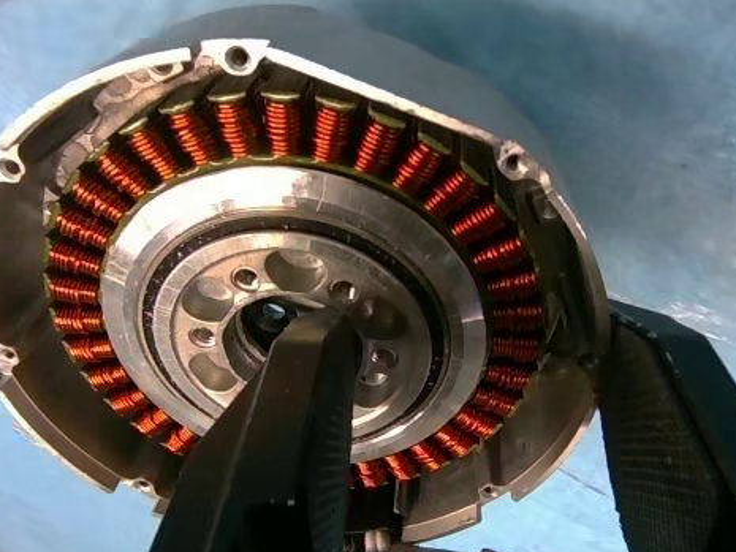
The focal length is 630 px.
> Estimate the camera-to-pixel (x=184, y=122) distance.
8.5 centimeters
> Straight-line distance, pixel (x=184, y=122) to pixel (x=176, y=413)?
5.4 centimeters
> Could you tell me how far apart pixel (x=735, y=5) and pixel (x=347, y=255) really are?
7.0 centimeters
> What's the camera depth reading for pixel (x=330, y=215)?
9.0 centimeters
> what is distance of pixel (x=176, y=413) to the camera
11.4 centimeters
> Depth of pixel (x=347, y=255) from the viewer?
9.2 centimeters
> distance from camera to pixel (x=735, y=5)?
9.0 centimeters
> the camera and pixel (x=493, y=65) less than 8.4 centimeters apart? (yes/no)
No
